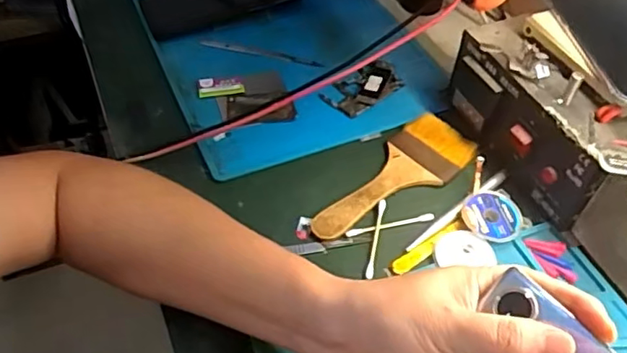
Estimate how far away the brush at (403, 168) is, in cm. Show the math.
Edge pixels: (318, 238), (455, 130)
Real size across the line of sight ≈ 14.3 cm
Size in the image = √((455 − 318)² + (238 − 130)²) = 174 px
Focal length ≈ 570 px
Depth = focal length × real size ÷ size in the image = 570 × 14.3 ÷ 174 = 46.8 cm
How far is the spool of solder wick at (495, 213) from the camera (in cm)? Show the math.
Edge pixels: (461, 216), (522, 216)
Real size across the line of sight ≈ 4.7 cm
Size in the image = 522 − 461 = 61 px
Depth = focal length × real size ÷ size in the image = 570 × 4.7 ÷ 61 = 43.9 cm
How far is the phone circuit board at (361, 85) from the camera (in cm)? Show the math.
Edge pixels: (330, 106), (393, 66)
Real size across the line of sight ≈ 7.0 cm
Size in the image = √((393 − 330)² + (106 − 66)²) = 75 px
Depth = focal length × real size ÷ size in the image = 570 × 7.0 ÷ 75 = 53.2 cm
